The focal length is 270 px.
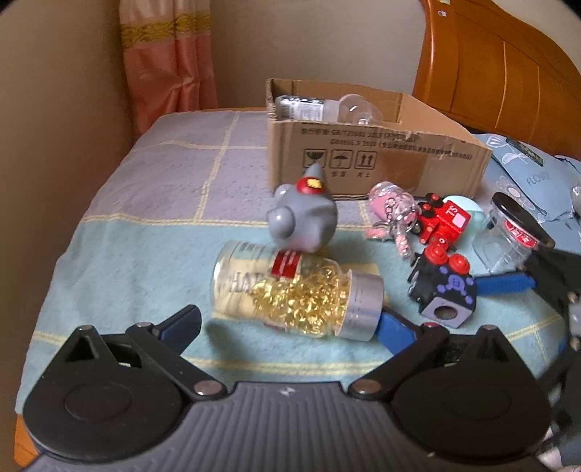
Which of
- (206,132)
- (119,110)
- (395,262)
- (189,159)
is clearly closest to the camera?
(395,262)

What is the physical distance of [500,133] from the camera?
0.758 m

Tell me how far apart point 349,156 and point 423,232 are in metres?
0.095

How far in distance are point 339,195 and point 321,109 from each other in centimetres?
13.4

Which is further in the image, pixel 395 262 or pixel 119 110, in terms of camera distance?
pixel 119 110

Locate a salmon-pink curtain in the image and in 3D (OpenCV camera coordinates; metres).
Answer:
(170, 62), at (-0.277, -0.429, 0.493)

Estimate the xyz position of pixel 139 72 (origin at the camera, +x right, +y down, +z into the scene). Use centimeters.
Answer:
(-36.0, -41.9, 49.1)

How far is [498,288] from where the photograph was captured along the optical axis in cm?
16.6

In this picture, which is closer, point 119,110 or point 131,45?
point 131,45

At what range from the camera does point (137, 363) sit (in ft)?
0.267

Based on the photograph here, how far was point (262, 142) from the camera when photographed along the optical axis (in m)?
0.347

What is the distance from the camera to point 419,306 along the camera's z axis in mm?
174

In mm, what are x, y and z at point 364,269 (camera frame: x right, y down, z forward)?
(59, 20, 201)

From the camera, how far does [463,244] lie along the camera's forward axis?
0.758 ft

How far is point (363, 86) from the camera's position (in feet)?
1.308

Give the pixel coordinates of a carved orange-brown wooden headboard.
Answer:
(508, 73)

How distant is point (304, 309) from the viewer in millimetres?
132

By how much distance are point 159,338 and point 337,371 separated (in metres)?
0.100

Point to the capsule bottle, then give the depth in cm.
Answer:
(296, 293), 13.5 cm

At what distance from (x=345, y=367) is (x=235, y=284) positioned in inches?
3.16
